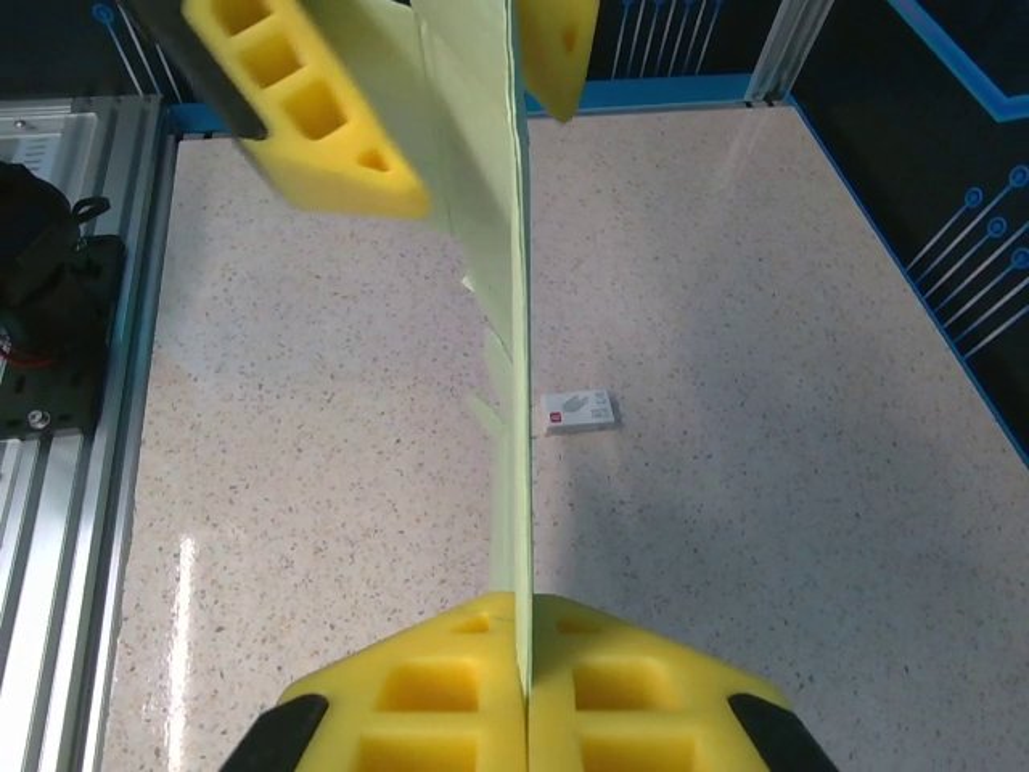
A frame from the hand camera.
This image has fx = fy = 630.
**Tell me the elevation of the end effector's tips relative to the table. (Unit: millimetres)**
347 millimetres.

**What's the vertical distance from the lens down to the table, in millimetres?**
444 millimetres.

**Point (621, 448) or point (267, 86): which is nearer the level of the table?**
Point (621, 448).

